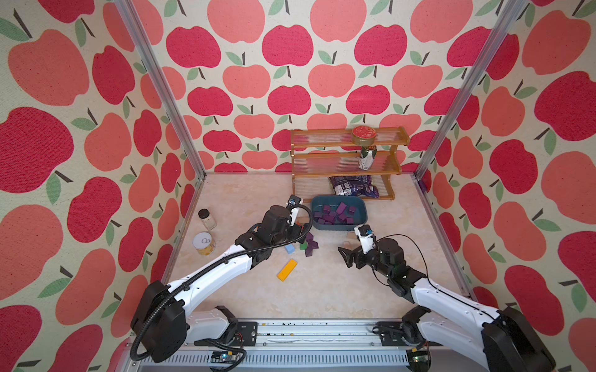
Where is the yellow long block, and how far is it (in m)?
(290, 266), 0.903 m
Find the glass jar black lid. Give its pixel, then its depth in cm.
(204, 214), 94.4 cm
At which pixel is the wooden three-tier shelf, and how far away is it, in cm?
(325, 163), 121.1 cm
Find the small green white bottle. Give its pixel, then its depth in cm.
(367, 155), 96.0 cm
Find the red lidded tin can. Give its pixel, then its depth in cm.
(365, 135), 90.5 cm
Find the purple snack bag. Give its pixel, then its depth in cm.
(342, 185), 108.6 cm
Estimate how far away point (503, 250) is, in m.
0.749
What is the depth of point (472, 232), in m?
0.882
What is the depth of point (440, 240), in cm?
99.9
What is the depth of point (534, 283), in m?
0.652
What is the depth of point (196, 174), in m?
1.239
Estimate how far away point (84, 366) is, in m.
0.605
